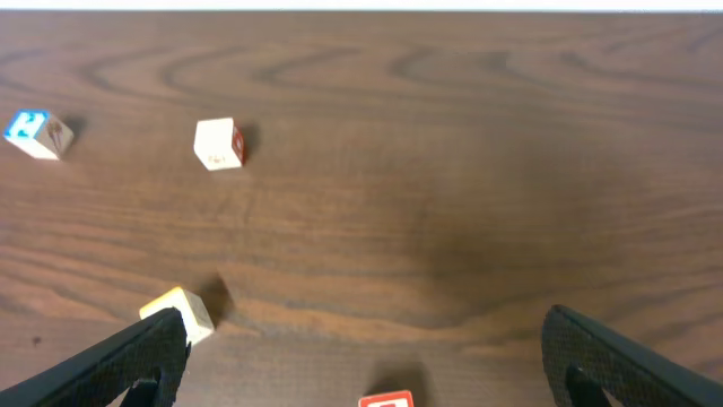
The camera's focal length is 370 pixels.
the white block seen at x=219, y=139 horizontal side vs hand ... Left
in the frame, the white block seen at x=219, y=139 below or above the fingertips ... Above
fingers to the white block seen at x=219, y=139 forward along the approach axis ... 0.219 m
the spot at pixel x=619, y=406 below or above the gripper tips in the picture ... Below
